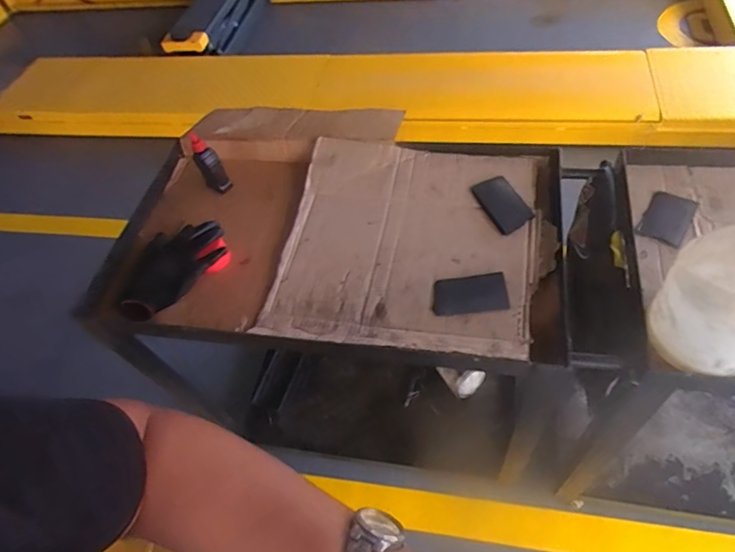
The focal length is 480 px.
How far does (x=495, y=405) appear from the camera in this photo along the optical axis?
1.377m

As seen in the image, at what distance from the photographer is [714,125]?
1.740 m

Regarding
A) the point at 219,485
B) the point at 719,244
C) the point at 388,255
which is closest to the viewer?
the point at 219,485

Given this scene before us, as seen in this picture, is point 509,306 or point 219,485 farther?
point 509,306

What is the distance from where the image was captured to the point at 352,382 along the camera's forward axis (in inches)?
59.44

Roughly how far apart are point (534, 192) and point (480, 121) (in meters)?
1.208

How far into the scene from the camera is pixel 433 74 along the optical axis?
2036mm

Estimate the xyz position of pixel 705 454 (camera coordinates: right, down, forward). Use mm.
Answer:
(879, 464, 1235)

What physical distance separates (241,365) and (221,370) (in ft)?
0.220

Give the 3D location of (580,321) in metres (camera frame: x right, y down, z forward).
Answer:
(0.381, 0.080, 0.853)

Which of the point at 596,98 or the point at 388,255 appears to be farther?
the point at 596,98

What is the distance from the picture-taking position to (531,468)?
1258 millimetres

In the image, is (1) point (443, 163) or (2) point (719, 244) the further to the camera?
(1) point (443, 163)

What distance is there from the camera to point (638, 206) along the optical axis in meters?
0.831

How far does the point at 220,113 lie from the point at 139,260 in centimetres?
42.1

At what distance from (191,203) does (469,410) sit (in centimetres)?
93.8

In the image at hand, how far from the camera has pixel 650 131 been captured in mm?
1772

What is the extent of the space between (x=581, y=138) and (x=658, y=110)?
30.2cm

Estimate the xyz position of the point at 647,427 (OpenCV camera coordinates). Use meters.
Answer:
(0.750, 0.405, 1.275)

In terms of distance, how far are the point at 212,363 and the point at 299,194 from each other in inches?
30.66

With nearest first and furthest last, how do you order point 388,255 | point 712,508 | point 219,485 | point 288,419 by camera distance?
point 219,485
point 388,255
point 712,508
point 288,419

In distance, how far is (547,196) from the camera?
86.0cm

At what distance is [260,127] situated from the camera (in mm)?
1068
